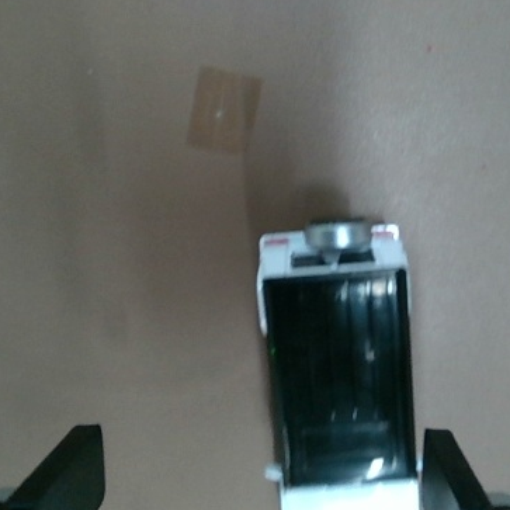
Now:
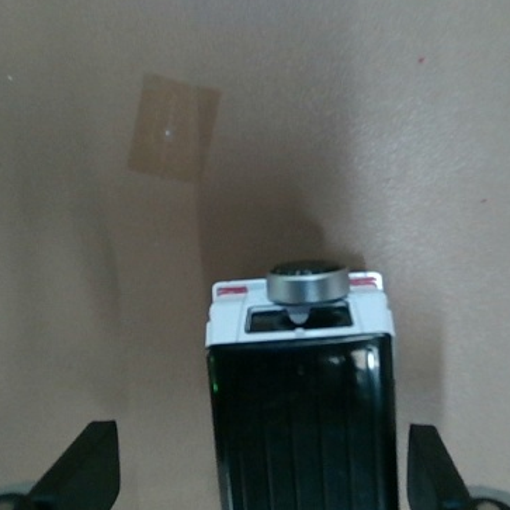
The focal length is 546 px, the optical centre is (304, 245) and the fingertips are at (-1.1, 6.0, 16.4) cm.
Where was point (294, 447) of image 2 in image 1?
[330, 360]
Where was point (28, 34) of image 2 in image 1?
[103, 35]
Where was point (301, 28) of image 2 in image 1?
[328, 25]
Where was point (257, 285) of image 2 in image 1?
[296, 237]
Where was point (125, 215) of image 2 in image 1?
[184, 183]
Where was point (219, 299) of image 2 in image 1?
[266, 248]
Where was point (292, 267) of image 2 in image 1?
[326, 219]
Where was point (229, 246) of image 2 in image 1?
[271, 207]
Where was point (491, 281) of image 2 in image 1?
[490, 234]
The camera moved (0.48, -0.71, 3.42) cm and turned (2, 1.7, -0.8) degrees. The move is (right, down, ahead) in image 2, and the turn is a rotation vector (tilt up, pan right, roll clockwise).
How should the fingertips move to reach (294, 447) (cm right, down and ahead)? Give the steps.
Match in image 1: (330, 360)
Lens distortion: small
Without the rotation = (330, 360) rotated by (-2, -1.7, 0.8) degrees = (312, 380)
Parallax in y = 380 − 447 = -67 px
Pixels from centre = 380 − 245 = 135 px
Depth = (focal length × move down − pixels from centre × move ahead) ÷ parallax = (546 × (-0.71) − 135 × 3.42) ÷ (-67) = (-387.66 − 461.7) ÷ (-67) = -849.36 ÷ (-67) = 12.7 cm
Right of the camera = (x − centre x) × depth ÷ focal length = (294 − 304) × 12.7 ÷ 546 = -0.2 cm
Down from the camera = (y − centre y) × depth ÷ focal length = (447 − 245) × 12.7 ÷ 546 = 4.7 cm
From the fingertips = (right, down, depth) − fingertips = (-0.2, 4.7, 12.7) − (-1.1, 6.0, 16.4) = (0.9, -1.3, -3.7) cm
Between the fingers? maybe
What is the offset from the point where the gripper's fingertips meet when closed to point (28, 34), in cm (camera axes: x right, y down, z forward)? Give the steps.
Match in image 1: (103, 35)
Lens distortion: small
Without the rotation = (103, 35) rotated by (-2, -1.7, 0.8) degrees = (90, 51)
Parallax in x = 90 − 28 = 62 px
Pixels from centre = 90 − 304 = -214 px
Depth = (focal length × move right − pixels from centre × move ahead) ÷ parallax = (546 × 0.48 − (-214) × 3.42) ÷ 62 = (262.08 − (-731.88)) ÷ 62 = 993.96 ÷ 62 = 16.0 cm
Right of the camera ≈ -8.2 cm
Down from the camera ≈ -6.3 cm
From the fingertips = (right, down, depth) − fingertips = (-8.2, -6.3, 16.0) − (-1.1, 6.0, 16.4) = (-7.1, -12.3, -0.4) cm
Between the fingers? no
